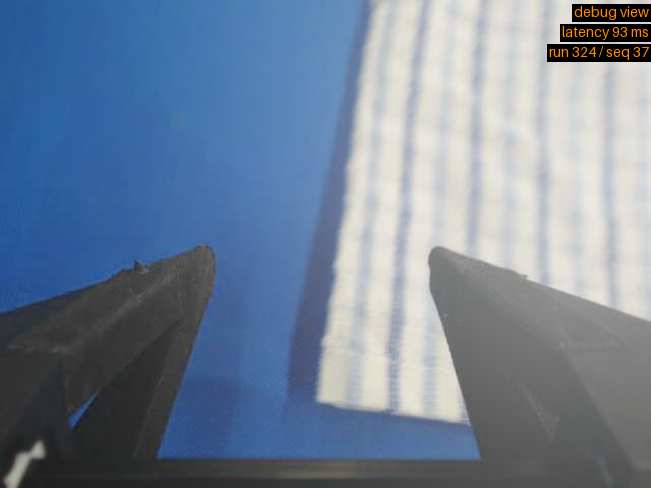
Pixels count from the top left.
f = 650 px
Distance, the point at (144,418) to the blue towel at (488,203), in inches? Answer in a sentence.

The direct distance between the point at (144,418) and the blue towel at (488,203) works out to 6.3 in.

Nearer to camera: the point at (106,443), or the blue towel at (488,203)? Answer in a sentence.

Comparing the point at (106,443) with the blue towel at (488,203), the nearer to the camera is the point at (106,443).

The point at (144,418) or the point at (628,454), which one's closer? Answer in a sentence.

Of the point at (628,454) and the point at (144,418), the one in front from the camera's view is the point at (628,454).

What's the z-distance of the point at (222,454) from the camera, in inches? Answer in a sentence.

The picture puts the point at (222,454) at a depth of 8.4 in.

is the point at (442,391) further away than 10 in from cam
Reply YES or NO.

NO

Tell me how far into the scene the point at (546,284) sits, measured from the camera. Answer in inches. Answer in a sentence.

The distance from the camera to the point at (546,284) is 9.3 in.

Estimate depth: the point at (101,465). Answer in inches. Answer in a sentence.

The camera is separated from the point at (101,465) by 3.8 in.

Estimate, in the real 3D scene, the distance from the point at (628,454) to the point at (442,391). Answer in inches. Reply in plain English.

Straight-line distance, the point at (628,454) to the point at (442,391): 5.3 in.

